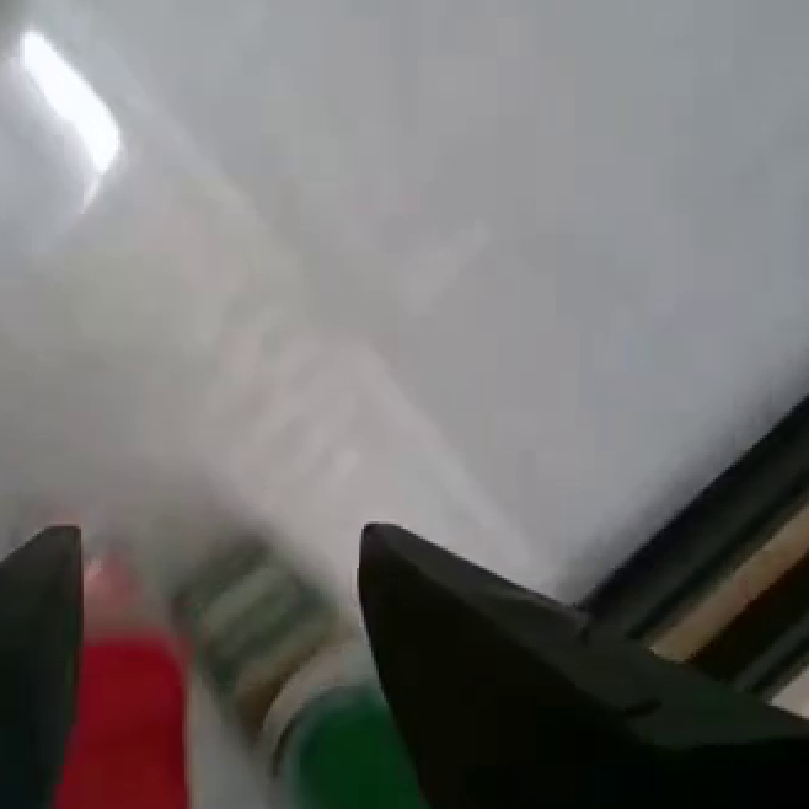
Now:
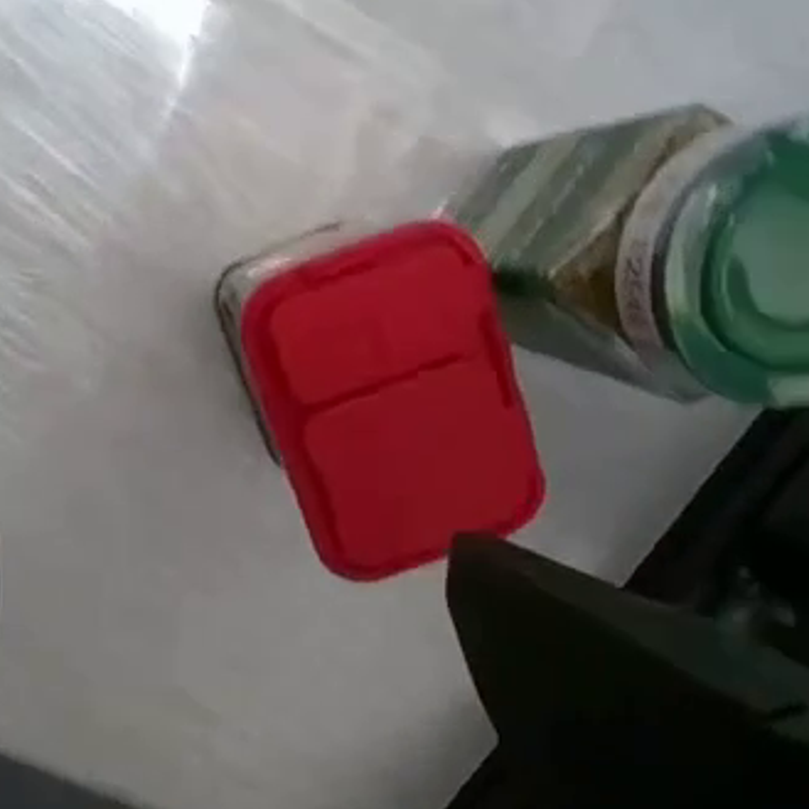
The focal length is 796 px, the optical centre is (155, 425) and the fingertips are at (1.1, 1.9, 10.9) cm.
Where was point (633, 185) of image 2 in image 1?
[287, 665]
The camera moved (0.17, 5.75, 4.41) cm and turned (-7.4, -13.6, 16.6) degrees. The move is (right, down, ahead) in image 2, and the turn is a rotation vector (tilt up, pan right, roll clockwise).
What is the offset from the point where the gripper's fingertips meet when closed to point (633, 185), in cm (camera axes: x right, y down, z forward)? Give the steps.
Match in image 1: (287, 665)
Lens distortion: small
Corrected for the turn = (287, 665) rotated by (7.4, 13.6, -16.6) degrees = (538, 494)
Parallax in y = 494 − 185 = 309 px
Pixels from centre = 494 − 425 = 69 px
Depth = (focal length × move down − pixels from centre × move ahead) / parallax = (796 × 5.75 − 69 × 4.41) / 309 = (4577 − 304.29) / 309 = 4272.71 / 309 = 13.8 cm
Right of the camera = (x − centre x) × depth / focal length = (633 − 155) × 13.8 / 796 = 8.3 cm
Down from the camera = (y − centre y) × depth / focal length = (185 − 425) × 13.8 / 796 = -4.2 cm
From the fingertips = (right, down, depth) − fingertips = (8.3, -4.2, 13.8) − (1.1, 1.9, 10.9) = (7.2, -6.1, 2.9) cm
Between the fingers? no
